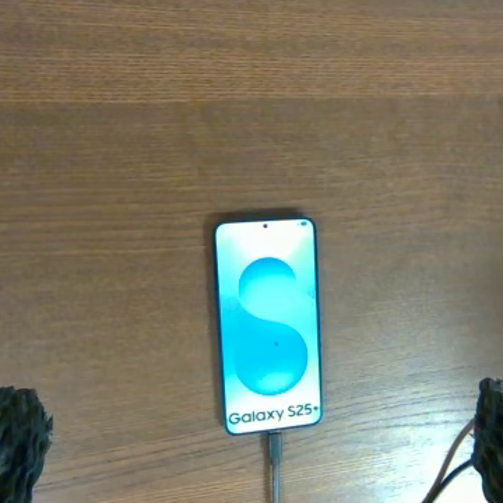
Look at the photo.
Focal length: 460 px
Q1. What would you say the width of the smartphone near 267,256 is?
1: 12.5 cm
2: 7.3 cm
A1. 2

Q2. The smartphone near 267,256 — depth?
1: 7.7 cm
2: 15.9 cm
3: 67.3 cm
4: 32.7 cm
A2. 4

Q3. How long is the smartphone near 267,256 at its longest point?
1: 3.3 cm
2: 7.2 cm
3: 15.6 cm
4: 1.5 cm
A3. 3

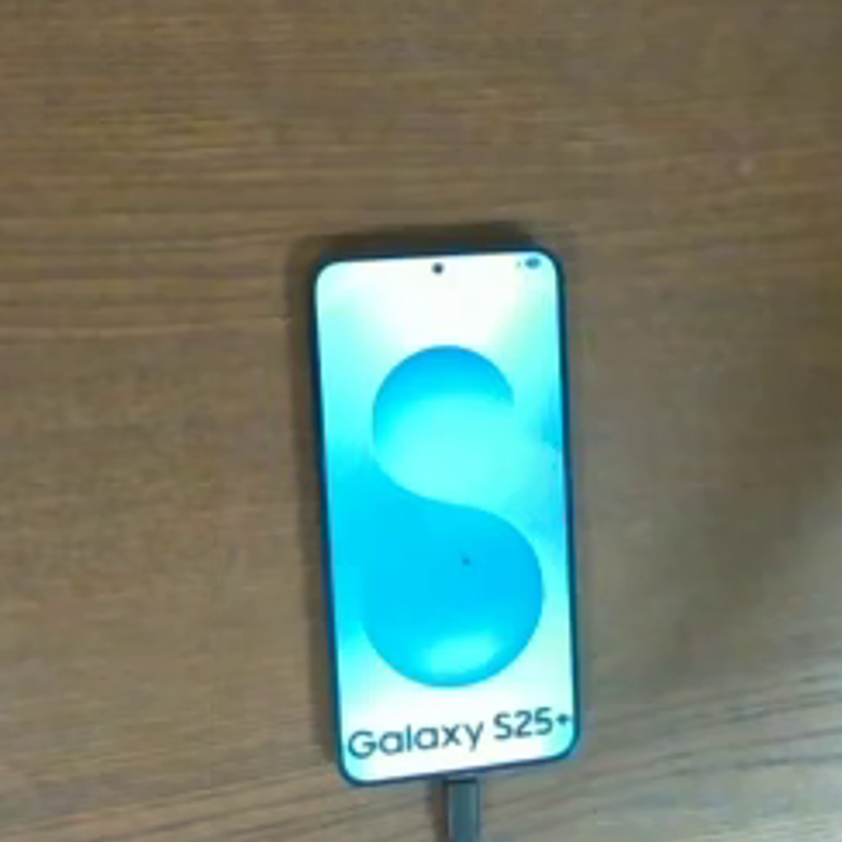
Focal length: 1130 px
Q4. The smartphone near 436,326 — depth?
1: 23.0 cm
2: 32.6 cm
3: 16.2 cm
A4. 2

